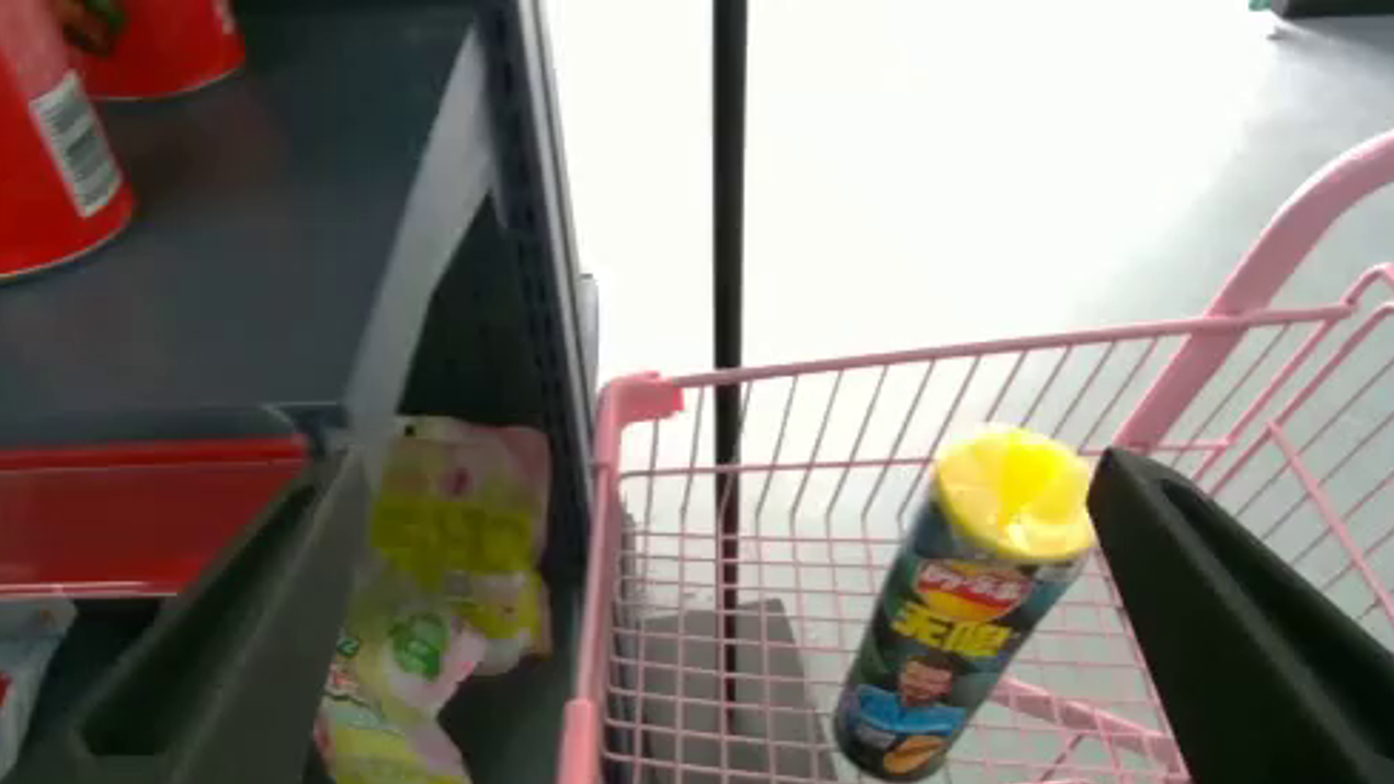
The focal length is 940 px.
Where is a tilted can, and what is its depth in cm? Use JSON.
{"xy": [956, 617], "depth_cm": 40.7}
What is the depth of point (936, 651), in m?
0.424
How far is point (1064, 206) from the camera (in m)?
2.075
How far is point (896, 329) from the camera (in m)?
1.823
